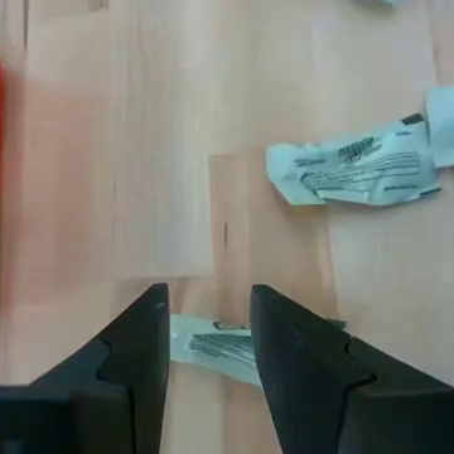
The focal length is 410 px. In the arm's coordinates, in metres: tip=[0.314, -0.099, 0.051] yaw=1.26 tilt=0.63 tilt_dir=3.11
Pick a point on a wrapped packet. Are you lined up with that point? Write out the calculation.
Wrapped packet: pixel (215, 344)
Where the gripper would land if it went straight down: (226, 312)
Gap right in the image ≈ -0.004 m
Gap up in the image ≈ -0.012 m
Image right, in the arm's axes = (cos(yaw), sin(yaw)) = (cos(1.26), sin(1.26)) = (0.306, 0.952)
Image up, in the arm's axes = (-sin(yaw), cos(yaw)) = (-0.952, 0.306)
Move = gap right × image right + gap up × image up = -0.004 × (0.306, 0.952) + (-0.012) × (-0.952, 0.306) = (0.010, -0.007) m
Goal = tip + move = (0.314, -0.099) + (0.010, -0.007) = (0.324, -0.106) m
Length of the move = √(0.010² + (-0.007)²) = 0.012 m
Lined up (within 0.02 m)? 0.012 < 0.02, so yes
